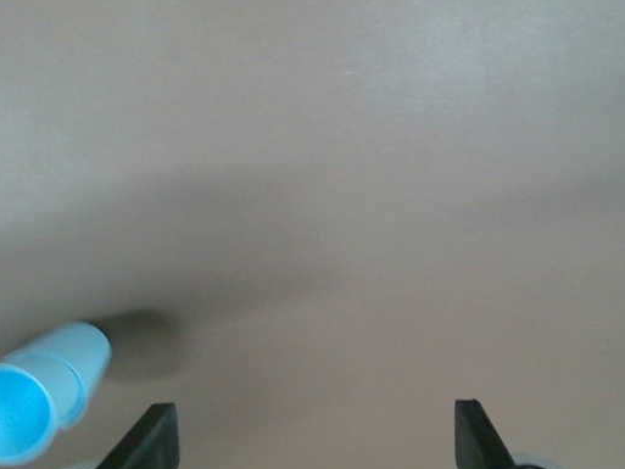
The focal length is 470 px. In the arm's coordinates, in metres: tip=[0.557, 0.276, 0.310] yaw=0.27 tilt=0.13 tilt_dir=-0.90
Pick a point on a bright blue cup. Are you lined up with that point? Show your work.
Bright blue cup: at (14, 402)
Spot straight below the gripper: (318, 219)
Error right in the image ≈ -0.251 m
Error up in the image ≈ -0.124 m
Image right, in the arm's axes = (cos(yaw), sin(yaw)) = (cos(0.27), sin(0.27)) = (0.964, 0.267)
Image up, in the arm's axes = (-sin(yaw), cos(yaw)) = (-0.267, 0.964)
Move = error right × image right + error up × image up = -0.251 × (0.964, 0.267) + (-0.124) × (-0.267, 0.964) = (-0.209, -0.187) m
New position = tip + move = (0.557, 0.276) + (-0.209, -0.187) = (0.348, 0.089) m
Distance to move = √((-0.209)² + (-0.187)²) = 0.280 m
Lined up (within 0.02 m)? 0.280 ≥ 0.02, so no
